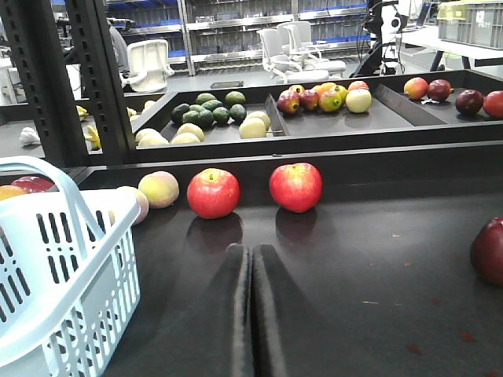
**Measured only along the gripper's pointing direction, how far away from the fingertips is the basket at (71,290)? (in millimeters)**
171 millimeters

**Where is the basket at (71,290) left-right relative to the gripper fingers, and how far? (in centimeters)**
left by 14.7 centimeters

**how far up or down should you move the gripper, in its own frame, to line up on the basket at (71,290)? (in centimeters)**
down by 13.5 centimeters

